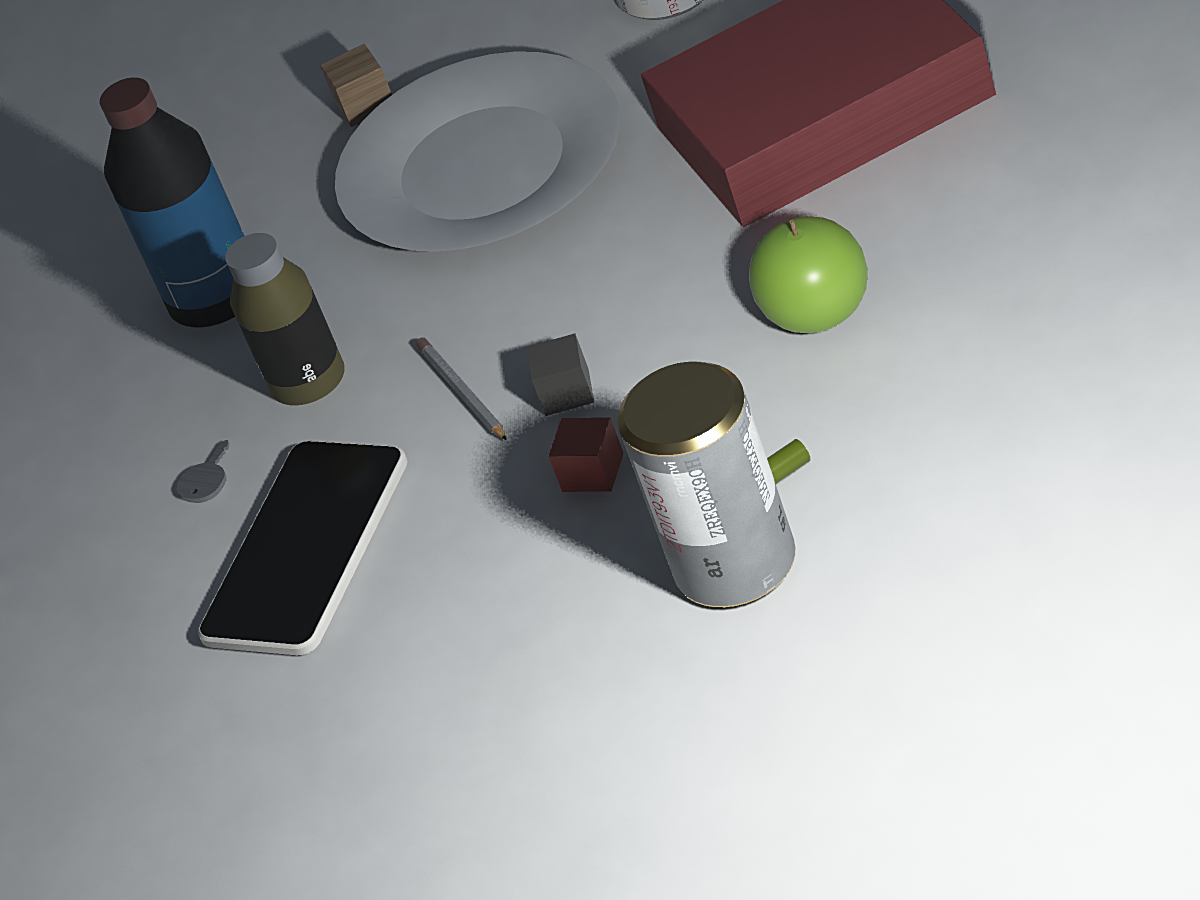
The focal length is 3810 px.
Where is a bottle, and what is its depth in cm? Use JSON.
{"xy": [171, 203], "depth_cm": 218.8}
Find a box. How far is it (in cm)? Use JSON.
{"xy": [813, 94], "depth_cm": 218.4}
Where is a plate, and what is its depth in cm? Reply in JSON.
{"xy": [477, 151], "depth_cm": 229.5}
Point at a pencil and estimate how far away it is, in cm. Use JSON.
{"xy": [460, 387], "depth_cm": 214.5}
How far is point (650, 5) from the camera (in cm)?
233.3
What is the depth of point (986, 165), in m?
2.170
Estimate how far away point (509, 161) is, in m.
2.280
